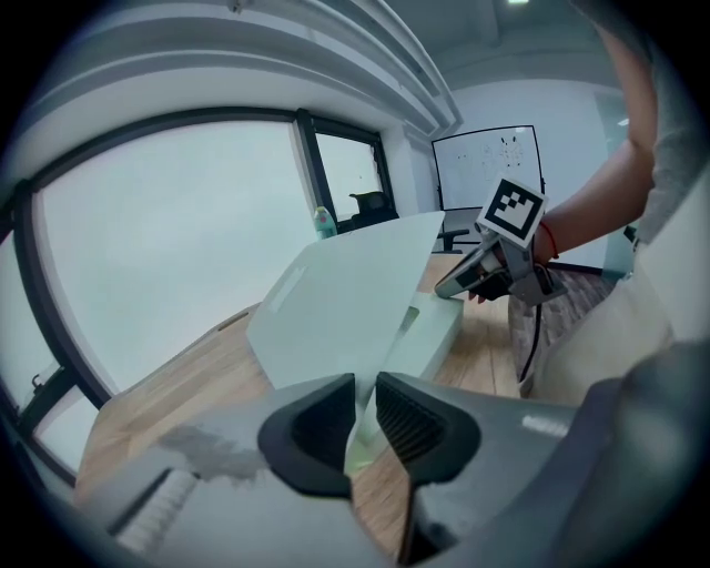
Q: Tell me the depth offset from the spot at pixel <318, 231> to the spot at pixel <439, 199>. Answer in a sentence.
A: The spot at pixel <439, 199> is farther from the camera than the spot at pixel <318, 231> by 48 inches.
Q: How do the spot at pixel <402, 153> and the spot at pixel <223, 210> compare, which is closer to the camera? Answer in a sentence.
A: In the depth comparison of the spot at pixel <402, 153> and the spot at pixel <223, 210>, the closer one is the spot at pixel <223, 210>.
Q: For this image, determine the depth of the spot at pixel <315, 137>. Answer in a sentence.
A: The spot at pixel <315, 137> lies at roughly 35 inches from the camera.
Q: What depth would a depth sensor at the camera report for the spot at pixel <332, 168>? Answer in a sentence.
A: In this image, the depth of the spot at pixel <332, 168> is roughly 42 inches.
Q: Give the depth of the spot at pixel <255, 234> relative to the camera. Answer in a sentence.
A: From where the picture was taken, the spot at pixel <255, 234> is about 32 inches away.
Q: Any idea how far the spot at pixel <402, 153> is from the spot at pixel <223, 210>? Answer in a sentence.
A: The spot at pixel <402, 153> and the spot at pixel <223, 210> sit about 61 inches from each other.
